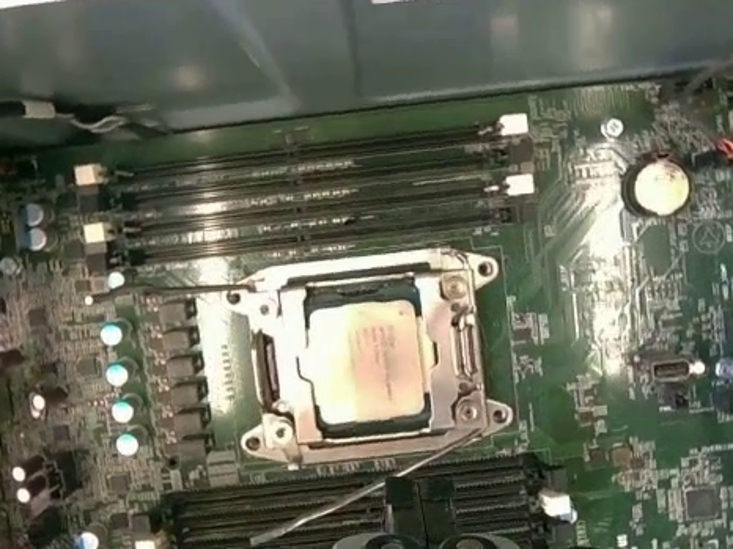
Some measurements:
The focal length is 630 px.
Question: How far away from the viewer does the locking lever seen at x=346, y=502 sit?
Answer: 238 millimetres

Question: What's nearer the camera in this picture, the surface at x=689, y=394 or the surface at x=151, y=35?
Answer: The surface at x=151, y=35

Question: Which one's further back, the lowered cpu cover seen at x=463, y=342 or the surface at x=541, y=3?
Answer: The lowered cpu cover seen at x=463, y=342

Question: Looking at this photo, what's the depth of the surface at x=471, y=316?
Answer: 228 millimetres

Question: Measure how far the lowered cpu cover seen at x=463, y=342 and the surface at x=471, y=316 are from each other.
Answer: 10 millimetres

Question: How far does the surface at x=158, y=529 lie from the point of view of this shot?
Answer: 226 millimetres

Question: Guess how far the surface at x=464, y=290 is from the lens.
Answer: 227 millimetres

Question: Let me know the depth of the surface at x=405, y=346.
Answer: 226 millimetres

